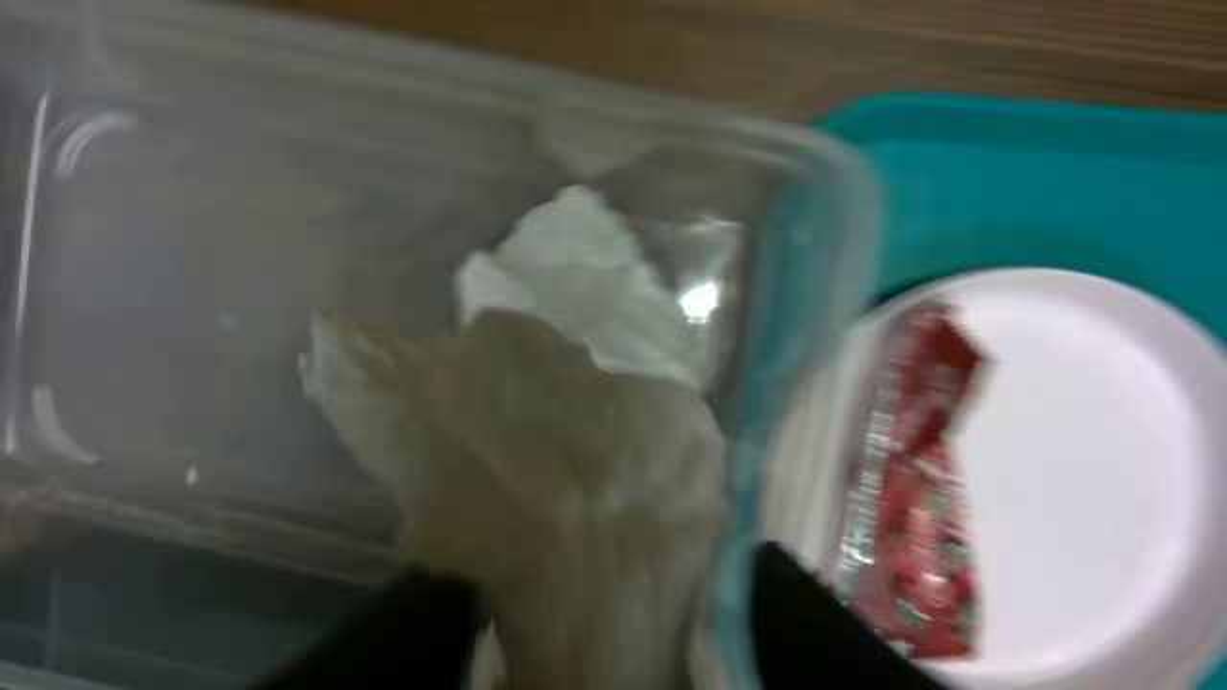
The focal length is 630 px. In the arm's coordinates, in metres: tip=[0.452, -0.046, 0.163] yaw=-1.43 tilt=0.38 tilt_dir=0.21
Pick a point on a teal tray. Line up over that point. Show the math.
Teal tray: at (1080, 188)
Where the gripper would land: (622, 400)
Error right in the image ≈ 0.179 m
Error up in the image ≈ 0.088 m
Image right, in the arm's axes = (cos(yaw), sin(yaw)) = (cos(-1.43), sin(-1.43)) = (0.140, -0.990)
Image up, in the arm's axes = (-sin(yaw), cos(yaw)) = (0.990, 0.140)
Move = error right · image right + error up · image up = 0.179 · (0.140, -0.990) + 0.088 · (0.990, 0.140) = (0.112, -0.165) m
Target = tip + move = (0.452, -0.046) + (0.112, -0.165) = (0.564, -0.211) m
Length of the move = √(0.112² + (-0.165)²) = 0.199 m
Lined up to begin with (within 0.02 m)? 0.199 ≥ 0.02, so no
